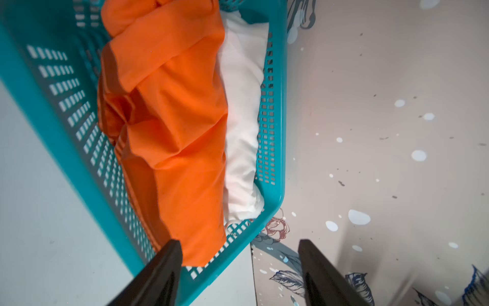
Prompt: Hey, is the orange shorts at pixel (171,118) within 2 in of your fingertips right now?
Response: no

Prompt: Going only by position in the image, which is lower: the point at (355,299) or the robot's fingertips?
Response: the point at (355,299)

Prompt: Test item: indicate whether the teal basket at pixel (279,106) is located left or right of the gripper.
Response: right

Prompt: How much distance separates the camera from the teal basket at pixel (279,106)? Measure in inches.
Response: around 10.5 in

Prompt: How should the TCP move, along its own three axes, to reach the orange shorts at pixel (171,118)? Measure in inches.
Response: 2.7 in to the left, 1.5 in up, 4.0 in forward

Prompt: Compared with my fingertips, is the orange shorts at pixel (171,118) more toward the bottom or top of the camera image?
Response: top

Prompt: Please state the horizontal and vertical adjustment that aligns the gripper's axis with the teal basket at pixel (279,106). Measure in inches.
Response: 2.3 in to the right, 0.9 in up

